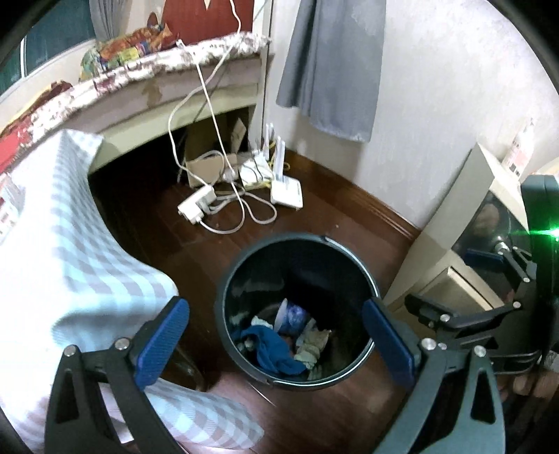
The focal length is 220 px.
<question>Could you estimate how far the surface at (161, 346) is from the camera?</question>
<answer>7.5 cm or so.</answer>
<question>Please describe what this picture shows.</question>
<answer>The picture shows a room with a dark floor, where a round black bin holding a few crumpled items stands near a pale checked cloth, white cables and a hanging grey cloth, with parts of a black and blue gripper visible at the bottom and right edges.</answer>
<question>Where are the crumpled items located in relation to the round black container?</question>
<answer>The crumpled items are inside the round black container.</answer>
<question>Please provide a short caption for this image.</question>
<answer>Black bin on a dark floor</answer>
